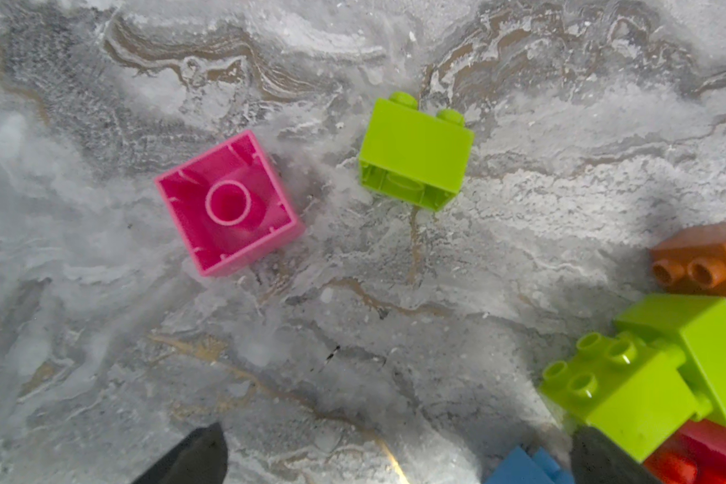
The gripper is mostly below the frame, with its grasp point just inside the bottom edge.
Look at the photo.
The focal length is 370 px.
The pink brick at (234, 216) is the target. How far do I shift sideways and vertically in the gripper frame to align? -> 5.2 cm to the left; 4.1 cm up
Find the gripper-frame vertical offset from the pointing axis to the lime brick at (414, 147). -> 6.1 cm up
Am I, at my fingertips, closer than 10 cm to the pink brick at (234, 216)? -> yes
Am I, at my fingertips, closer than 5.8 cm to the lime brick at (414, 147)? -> no
